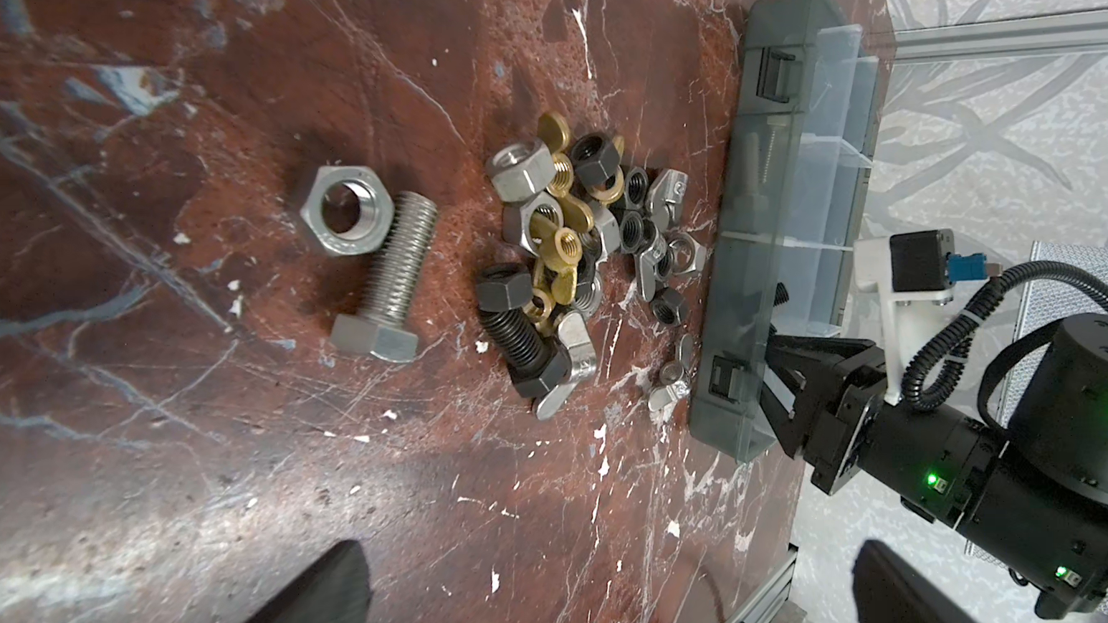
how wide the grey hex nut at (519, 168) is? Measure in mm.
24 mm
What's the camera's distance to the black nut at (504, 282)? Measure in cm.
17.9 cm
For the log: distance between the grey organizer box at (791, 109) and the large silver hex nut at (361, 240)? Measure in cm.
26.6 cm
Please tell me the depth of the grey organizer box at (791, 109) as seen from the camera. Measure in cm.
30.5 cm
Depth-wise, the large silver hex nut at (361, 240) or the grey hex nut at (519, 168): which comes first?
the large silver hex nut
